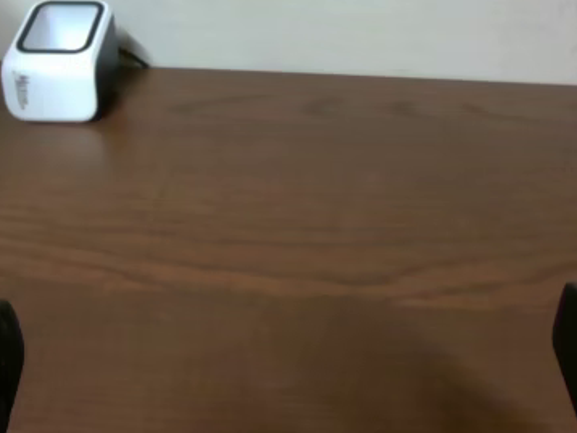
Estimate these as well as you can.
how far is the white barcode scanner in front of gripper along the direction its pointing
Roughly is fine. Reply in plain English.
The fingertips would draw level with the white barcode scanner after a forward move of 39 cm.
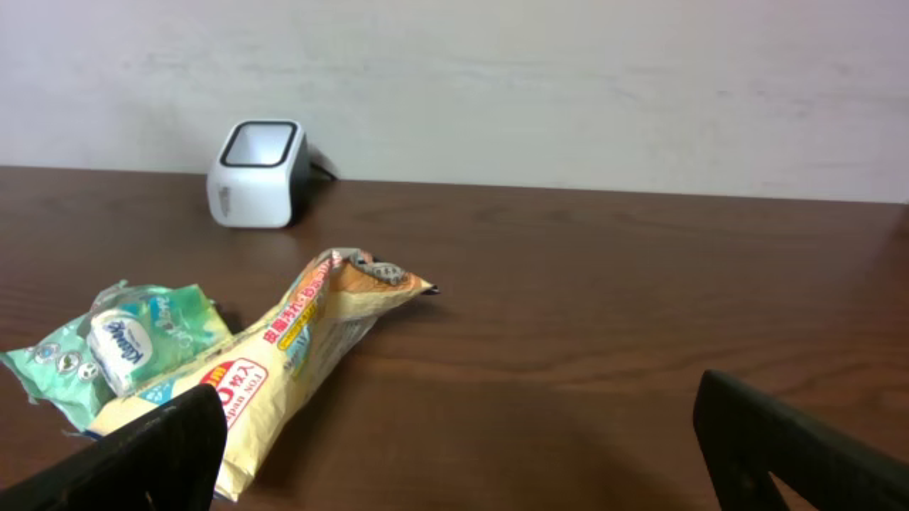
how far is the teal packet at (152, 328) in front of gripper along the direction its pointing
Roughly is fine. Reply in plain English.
The fingertips would draw level with the teal packet at (152, 328) after a forward move of 17 cm.
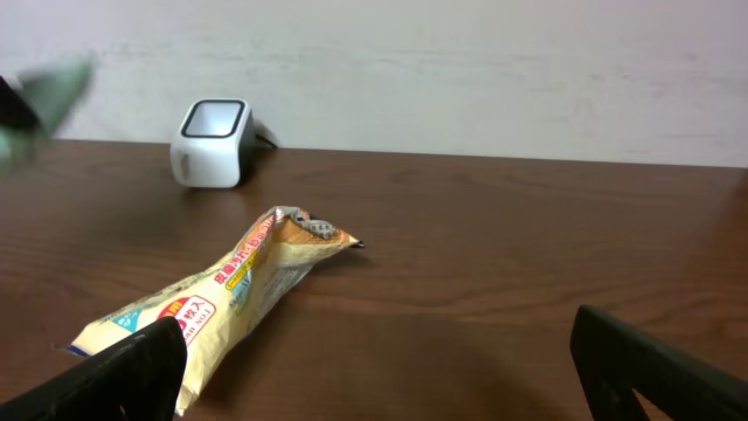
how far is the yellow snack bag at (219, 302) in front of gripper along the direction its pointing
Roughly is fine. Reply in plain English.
The fingertips would draw level with the yellow snack bag after a forward move of 12 cm.
